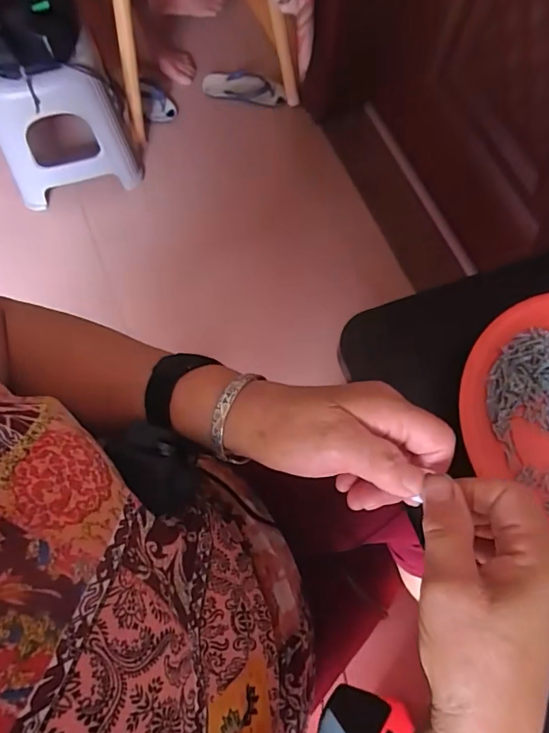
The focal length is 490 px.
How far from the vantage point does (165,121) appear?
1.49 metres

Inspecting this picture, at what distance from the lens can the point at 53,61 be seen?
41.81 inches

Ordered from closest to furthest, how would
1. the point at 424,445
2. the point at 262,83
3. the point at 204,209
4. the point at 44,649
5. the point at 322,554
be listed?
the point at 44,649, the point at 424,445, the point at 322,554, the point at 262,83, the point at 204,209

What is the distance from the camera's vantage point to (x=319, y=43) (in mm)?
1279

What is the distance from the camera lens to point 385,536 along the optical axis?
477 mm

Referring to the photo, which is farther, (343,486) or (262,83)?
(262,83)

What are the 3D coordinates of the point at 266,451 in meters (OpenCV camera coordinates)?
(-0.004, 0.047, 0.257)

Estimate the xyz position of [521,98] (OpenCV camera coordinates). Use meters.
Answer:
(0.472, -0.503, 0.984)

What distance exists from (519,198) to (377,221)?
543 millimetres

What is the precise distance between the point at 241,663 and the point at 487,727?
126 millimetres

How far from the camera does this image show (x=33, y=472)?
0.720ft

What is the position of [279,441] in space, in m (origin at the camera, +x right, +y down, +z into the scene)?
(0.003, 0.040, 0.251)

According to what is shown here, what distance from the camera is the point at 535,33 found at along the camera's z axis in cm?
94.7

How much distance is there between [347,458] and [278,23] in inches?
52.45

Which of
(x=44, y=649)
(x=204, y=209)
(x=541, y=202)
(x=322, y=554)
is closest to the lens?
(x=44, y=649)

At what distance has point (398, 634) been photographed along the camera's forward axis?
1.764 ft

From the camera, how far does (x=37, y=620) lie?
0.18m

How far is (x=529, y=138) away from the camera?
101.1 cm

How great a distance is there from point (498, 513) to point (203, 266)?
5.451ft

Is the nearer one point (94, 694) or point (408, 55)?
point (94, 694)

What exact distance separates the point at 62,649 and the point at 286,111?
1567 mm

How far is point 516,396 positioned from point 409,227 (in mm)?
1307
